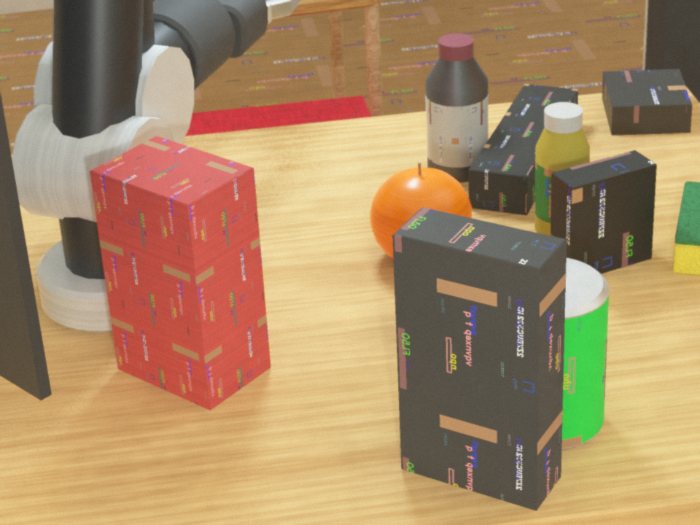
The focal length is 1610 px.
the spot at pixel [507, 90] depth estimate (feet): 12
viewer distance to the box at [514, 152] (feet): 4
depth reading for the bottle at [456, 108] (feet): 4
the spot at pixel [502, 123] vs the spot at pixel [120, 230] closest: spot at pixel [120, 230]
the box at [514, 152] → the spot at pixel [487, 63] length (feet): 8
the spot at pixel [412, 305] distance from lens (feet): 3
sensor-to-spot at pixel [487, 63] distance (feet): 13
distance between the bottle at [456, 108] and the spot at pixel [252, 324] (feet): 1
